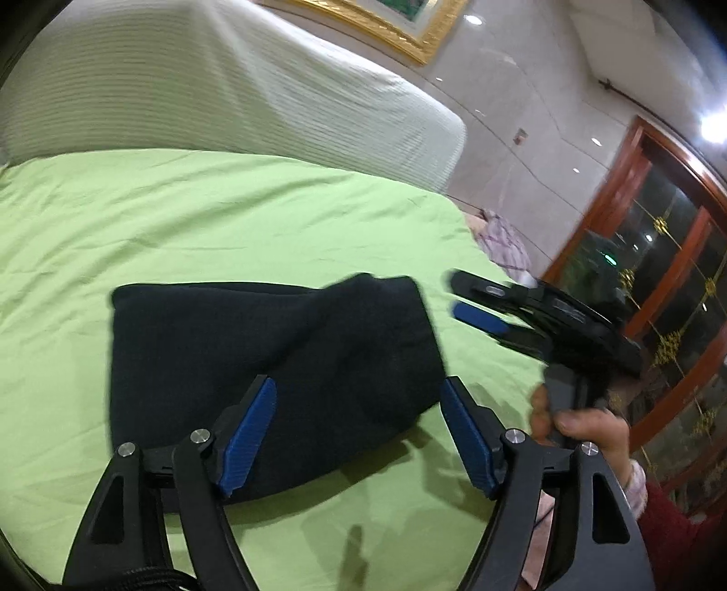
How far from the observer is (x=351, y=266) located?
0.381 meters

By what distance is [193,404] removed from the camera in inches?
5.66

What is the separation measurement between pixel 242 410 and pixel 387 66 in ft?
3.109

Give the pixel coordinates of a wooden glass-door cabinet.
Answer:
(659, 273)

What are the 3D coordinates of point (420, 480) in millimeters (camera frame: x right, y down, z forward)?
(53, 147, 204)

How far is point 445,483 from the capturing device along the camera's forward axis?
0.208 metres

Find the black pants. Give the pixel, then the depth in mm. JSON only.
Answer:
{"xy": [273, 364], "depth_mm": 175}

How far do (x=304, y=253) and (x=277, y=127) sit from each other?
305mm

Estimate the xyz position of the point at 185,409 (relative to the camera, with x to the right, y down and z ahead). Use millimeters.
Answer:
(-103, 62, 140)

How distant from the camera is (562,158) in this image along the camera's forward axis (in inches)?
50.86

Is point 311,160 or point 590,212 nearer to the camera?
point 311,160

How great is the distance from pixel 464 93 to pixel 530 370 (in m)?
1.029

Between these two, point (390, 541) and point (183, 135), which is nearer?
point (390, 541)

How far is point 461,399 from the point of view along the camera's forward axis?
9.6cm

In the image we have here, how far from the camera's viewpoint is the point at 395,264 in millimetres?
434

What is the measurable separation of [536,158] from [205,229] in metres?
1.766

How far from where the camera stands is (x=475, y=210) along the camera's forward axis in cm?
138.2

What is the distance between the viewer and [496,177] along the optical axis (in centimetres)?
125.7

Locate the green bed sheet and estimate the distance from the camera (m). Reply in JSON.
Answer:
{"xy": [227, 218], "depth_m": 0.342}

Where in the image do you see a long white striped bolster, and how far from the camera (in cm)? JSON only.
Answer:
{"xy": [227, 91], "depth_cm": 34.4}
